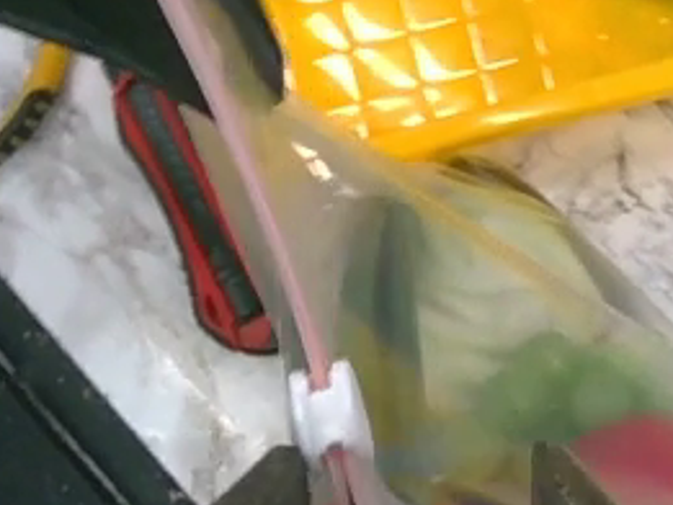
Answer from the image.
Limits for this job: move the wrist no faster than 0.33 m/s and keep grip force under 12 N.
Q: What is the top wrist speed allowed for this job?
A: 0.33 m/s
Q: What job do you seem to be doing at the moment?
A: You seem to be opening or closing a zip bag by its slider.
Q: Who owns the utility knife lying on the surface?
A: Can't tell from the photo.
Q: point (310, 119) further from lens than point (491, 57)
(Y/N)
A: N.
Q: Which of point (68, 70) and the white slider located at (318, 410) is at the greater distance from the camera?
A: Point (68, 70).
Q: the depth at point (671, 135)?
A: 43.0 centimeters.
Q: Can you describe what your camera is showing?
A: A clear zip bag with a pink seal and a white slider lies on a marbled surface with colourful things visible through it, near a red and dark utility knife, a shiny yellow object with a grid pattern and some dark green or black items.
